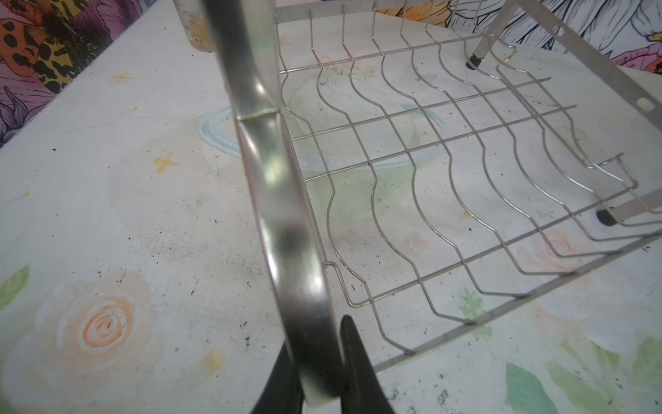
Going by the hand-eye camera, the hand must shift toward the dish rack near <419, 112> up.
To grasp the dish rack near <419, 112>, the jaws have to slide right.
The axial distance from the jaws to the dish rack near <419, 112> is 22 cm.
